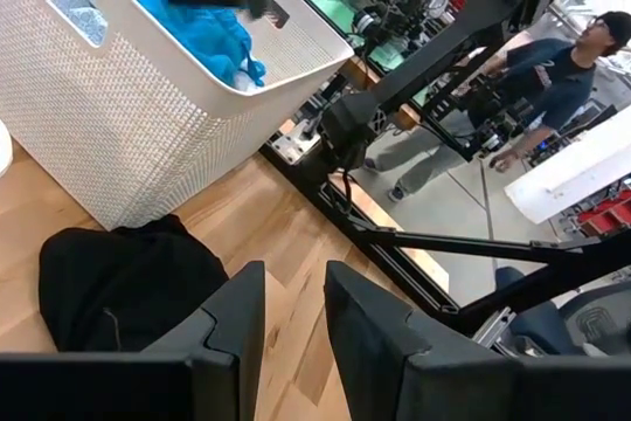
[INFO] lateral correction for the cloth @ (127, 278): left
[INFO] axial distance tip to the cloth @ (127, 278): 7.8 in
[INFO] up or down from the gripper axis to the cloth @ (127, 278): down
